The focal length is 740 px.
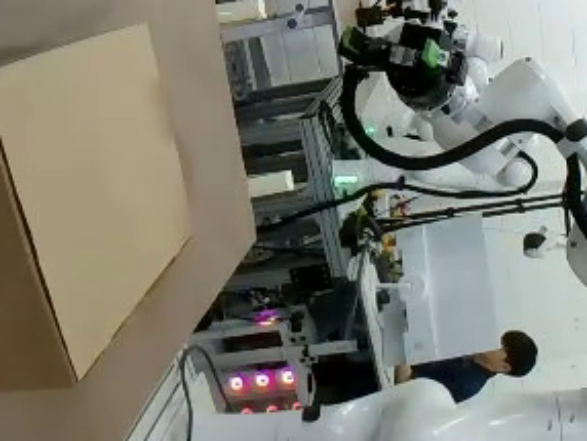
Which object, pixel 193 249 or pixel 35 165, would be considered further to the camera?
pixel 193 249

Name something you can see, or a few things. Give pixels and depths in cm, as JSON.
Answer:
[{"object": "box", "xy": [44, 230], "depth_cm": 40.1}]

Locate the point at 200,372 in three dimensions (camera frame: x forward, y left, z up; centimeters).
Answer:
(115.3, 15.2, -23.6)

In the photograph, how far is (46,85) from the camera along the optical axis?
417 mm

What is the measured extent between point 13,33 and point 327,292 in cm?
229.9

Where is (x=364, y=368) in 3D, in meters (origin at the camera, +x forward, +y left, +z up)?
(2.861, -0.269, -0.577)

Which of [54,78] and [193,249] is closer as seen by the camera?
[54,78]

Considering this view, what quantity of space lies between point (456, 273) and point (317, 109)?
816 mm

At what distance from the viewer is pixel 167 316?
759mm

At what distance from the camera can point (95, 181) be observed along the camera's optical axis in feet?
1.546

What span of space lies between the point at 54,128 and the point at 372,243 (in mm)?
2538

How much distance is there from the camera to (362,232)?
2.831 m

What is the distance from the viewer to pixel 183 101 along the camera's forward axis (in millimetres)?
878

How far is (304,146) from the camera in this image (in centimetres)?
238.7

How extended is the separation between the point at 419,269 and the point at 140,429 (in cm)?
196.2

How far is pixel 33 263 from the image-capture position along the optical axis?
0.393 m

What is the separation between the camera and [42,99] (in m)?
0.413
